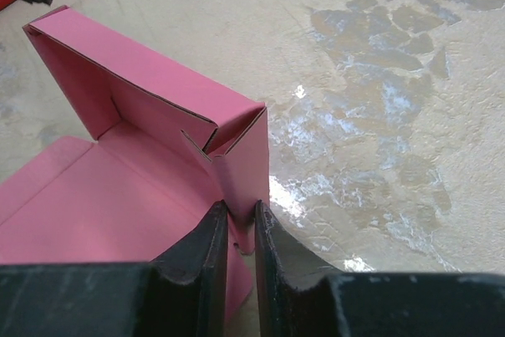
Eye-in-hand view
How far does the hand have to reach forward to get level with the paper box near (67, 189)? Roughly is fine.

4 cm more.

